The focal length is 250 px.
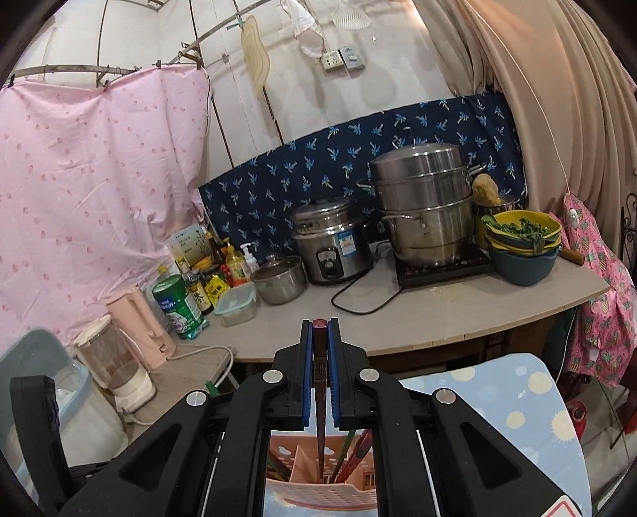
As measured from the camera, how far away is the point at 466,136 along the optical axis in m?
0.73

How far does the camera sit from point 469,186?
54.2cm

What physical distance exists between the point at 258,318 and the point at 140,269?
1.611 ft

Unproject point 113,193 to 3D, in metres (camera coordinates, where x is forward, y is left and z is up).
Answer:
(0.625, 0.744, 0.265)

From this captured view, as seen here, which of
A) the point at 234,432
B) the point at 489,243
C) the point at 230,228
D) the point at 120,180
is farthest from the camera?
the point at 230,228

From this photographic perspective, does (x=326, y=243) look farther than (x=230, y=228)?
No

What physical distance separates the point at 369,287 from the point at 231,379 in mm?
497

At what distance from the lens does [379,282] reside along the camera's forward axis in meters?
0.75

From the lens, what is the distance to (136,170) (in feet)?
2.41

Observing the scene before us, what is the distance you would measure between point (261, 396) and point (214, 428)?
0.02 metres

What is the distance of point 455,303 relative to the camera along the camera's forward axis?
53.0cm

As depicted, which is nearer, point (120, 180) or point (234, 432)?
point (234, 432)

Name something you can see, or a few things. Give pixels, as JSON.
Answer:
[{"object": "dark chopstick", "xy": [321, 398]}, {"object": "pink holder", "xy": [319, 493]}]

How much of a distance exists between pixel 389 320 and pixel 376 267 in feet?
1.07

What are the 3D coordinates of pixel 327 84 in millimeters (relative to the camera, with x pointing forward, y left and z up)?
(859, -32, 799)

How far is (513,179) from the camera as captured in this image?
2.147 feet

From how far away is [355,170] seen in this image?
35.34 inches

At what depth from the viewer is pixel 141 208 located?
77.6 cm
